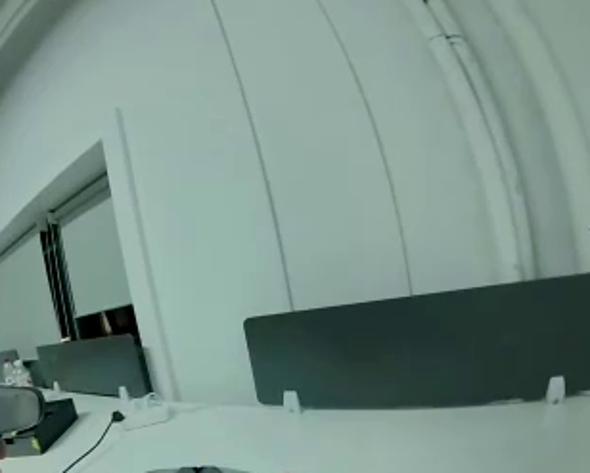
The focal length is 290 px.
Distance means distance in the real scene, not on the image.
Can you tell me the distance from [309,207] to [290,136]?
203 millimetres

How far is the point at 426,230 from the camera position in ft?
2.384

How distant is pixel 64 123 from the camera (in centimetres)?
112.2

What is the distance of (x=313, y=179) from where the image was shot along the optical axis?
0.804 meters

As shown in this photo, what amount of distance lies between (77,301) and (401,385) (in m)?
1.567

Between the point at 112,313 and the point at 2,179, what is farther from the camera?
the point at 2,179

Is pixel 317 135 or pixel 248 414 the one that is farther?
pixel 317 135

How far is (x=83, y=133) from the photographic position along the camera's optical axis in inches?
42.04

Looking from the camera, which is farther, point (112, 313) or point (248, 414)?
point (112, 313)

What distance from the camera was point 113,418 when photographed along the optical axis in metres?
0.562

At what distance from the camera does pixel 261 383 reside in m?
0.666

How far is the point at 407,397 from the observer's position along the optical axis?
1.914 feet

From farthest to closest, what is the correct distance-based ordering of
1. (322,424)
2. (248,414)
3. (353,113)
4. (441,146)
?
(353,113), (441,146), (248,414), (322,424)

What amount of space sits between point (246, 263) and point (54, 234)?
1309 mm

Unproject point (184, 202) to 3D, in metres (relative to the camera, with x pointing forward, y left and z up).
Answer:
(0.899, 0.339, 0.122)

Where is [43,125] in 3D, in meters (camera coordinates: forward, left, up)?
(1.180, 1.225, 0.694)

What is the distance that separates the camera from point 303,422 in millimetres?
583

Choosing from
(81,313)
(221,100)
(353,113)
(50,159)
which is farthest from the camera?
(81,313)

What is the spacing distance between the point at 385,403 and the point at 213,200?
713mm

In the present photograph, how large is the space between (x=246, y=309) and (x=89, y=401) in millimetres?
767

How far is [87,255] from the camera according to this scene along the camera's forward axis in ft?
4.117

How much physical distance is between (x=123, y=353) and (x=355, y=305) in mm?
764

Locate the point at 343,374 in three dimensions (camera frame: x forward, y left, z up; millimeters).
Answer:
(619, -123, -299)
